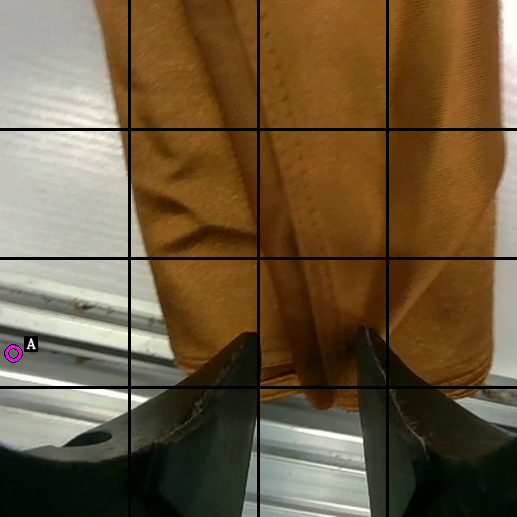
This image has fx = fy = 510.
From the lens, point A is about 182 millimeters away.
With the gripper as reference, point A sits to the left.
